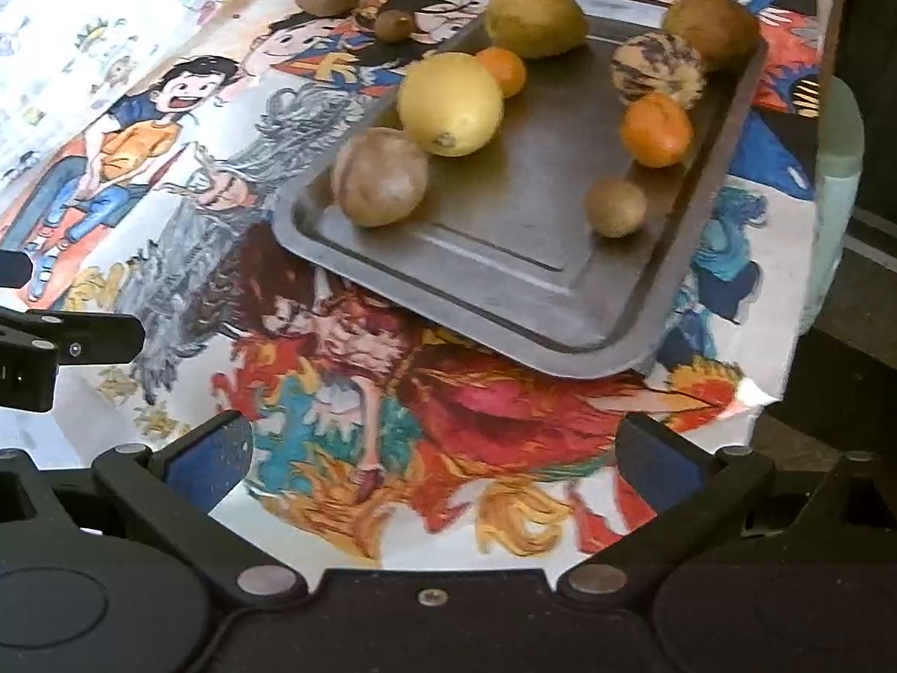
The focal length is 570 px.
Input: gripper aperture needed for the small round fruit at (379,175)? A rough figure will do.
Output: 5 cm
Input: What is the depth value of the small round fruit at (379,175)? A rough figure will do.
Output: 26 cm
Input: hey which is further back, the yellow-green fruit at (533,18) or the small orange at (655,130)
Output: The yellow-green fruit
